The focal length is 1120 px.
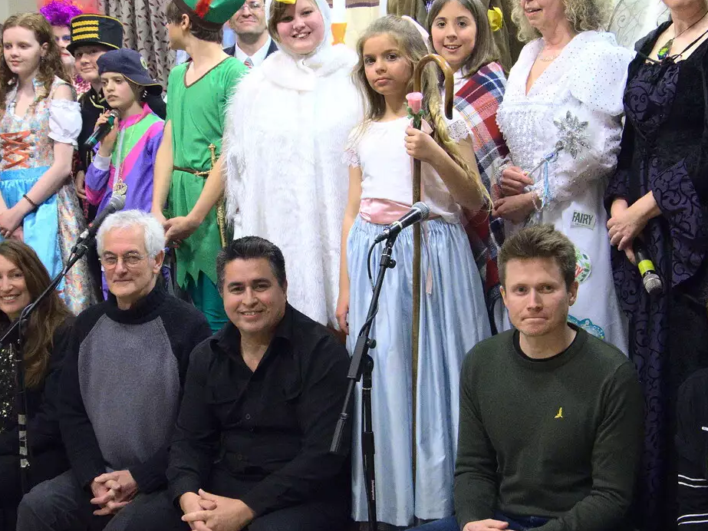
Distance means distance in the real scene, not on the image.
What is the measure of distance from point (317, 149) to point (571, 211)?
0.84m

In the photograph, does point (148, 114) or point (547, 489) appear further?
point (148, 114)

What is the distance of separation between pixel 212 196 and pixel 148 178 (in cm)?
41

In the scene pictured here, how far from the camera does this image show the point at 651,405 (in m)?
2.98

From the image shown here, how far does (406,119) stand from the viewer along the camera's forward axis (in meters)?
3.23

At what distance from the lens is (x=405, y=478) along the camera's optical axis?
3119 millimetres

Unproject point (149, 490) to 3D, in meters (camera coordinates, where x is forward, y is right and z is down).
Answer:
(3.36, -0.62, 0.68)

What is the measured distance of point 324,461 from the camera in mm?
3089

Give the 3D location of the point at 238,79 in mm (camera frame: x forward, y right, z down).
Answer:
(3953, -408, -653)

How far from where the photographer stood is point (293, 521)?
303cm

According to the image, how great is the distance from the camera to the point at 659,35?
3.11 m

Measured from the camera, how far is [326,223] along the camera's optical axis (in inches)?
140

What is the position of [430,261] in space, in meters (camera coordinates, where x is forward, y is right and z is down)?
(3.16, 0.21, -0.01)

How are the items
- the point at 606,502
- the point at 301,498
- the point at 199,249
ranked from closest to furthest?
1. the point at 606,502
2. the point at 301,498
3. the point at 199,249

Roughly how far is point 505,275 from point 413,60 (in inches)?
30.0

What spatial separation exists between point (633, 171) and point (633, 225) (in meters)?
0.18

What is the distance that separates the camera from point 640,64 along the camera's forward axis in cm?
305

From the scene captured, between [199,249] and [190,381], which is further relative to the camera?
[199,249]

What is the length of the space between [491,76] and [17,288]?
67.6 inches

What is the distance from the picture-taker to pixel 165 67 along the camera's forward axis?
6839mm

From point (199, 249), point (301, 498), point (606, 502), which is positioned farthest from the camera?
point (199, 249)

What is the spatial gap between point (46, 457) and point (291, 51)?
1.54 metres

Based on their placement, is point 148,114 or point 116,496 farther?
point 148,114
